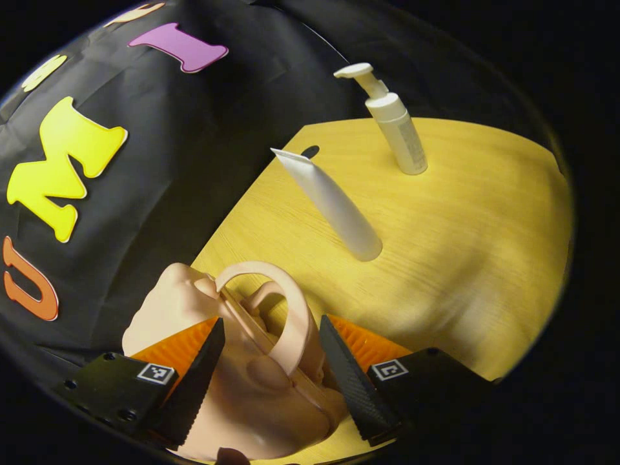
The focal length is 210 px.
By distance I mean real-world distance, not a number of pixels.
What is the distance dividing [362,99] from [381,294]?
73.6cm

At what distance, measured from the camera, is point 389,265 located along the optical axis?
223 mm

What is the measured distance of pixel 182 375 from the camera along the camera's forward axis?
0.055m

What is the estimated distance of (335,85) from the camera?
0.498 metres

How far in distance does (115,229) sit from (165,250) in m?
0.140

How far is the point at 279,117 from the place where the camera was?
0.468 metres

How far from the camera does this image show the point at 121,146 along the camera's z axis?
0.817ft

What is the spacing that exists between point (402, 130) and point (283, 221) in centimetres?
26.1

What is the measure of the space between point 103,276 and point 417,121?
839 mm

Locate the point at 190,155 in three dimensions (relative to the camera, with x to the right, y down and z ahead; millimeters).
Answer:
(-255, -198, 366)

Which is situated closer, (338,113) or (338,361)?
(338,361)

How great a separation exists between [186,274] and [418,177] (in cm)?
33.5

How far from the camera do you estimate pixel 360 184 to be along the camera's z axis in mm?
322

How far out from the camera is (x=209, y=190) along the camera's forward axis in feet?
1.410

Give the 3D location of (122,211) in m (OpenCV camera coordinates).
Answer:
(-0.401, -0.055, 0.303)

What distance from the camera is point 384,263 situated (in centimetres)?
22.6

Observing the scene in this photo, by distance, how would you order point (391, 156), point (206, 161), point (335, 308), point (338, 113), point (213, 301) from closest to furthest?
point (213, 301) < point (335, 308) < point (391, 156) < point (206, 161) < point (338, 113)

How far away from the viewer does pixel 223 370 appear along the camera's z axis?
0.096 m

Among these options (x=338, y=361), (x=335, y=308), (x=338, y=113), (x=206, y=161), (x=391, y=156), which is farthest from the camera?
(x=338, y=113)

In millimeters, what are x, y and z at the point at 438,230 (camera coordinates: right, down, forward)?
(155, -3, 211)

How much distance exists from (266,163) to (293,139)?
4.52 inches

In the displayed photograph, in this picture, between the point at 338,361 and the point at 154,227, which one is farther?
the point at 154,227

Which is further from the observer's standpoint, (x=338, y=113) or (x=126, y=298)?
(x=338, y=113)
